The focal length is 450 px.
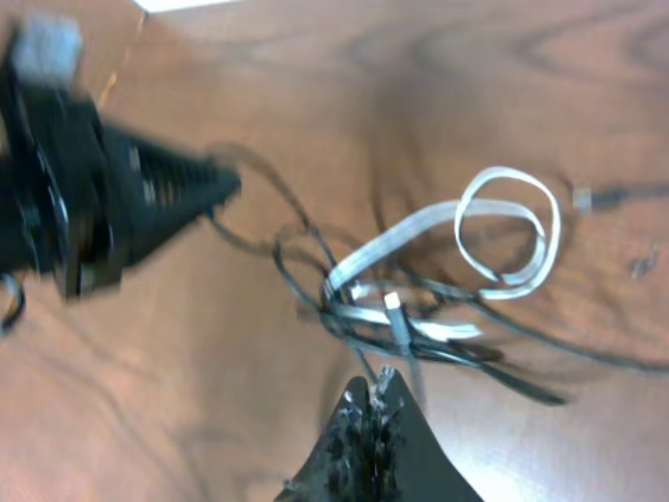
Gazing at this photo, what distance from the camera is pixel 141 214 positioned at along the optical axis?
21.5cm

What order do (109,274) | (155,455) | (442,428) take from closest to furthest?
1. (109,274)
2. (442,428)
3. (155,455)

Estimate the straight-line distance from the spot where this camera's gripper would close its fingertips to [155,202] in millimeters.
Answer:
170

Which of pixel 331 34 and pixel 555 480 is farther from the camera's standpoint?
pixel 331 34

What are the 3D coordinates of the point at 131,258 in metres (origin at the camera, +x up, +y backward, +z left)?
(-0.004, -0.222, 0.097)

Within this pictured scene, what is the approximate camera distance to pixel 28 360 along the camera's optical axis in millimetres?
711

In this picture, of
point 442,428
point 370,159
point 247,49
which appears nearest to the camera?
point 442,428

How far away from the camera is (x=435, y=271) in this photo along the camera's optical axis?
38.2 cm

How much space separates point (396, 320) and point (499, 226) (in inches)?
4.58

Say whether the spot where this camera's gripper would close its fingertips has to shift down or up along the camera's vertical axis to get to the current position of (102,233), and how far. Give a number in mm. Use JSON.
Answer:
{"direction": "up", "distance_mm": 42}

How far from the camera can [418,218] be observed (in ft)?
1.331

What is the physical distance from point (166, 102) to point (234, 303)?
380 mm

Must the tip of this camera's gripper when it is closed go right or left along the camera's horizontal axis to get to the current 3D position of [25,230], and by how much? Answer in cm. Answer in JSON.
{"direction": "left", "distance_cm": 13.2}

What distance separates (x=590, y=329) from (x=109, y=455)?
540 millimetres

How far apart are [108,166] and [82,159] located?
0.018 meters

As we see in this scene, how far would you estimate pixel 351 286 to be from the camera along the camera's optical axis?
1.391ft

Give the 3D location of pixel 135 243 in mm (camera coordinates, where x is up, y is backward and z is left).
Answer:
(4, -216, 92)

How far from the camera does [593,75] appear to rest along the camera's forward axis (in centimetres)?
35.3

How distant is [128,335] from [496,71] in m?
0.526

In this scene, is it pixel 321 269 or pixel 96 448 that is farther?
pixel 96 448

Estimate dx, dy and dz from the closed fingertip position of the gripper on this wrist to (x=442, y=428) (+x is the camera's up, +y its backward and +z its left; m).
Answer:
(-0.102, -0.247, -0.078)

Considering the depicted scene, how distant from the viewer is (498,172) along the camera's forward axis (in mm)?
376

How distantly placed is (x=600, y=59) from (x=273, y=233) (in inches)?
13.62

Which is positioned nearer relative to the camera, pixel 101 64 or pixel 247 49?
pixel 247 49

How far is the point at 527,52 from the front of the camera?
0.391 m

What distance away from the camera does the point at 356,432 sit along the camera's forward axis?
7.1cm

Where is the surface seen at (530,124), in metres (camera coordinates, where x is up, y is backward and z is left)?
(0.107, -0.372, -0.166)
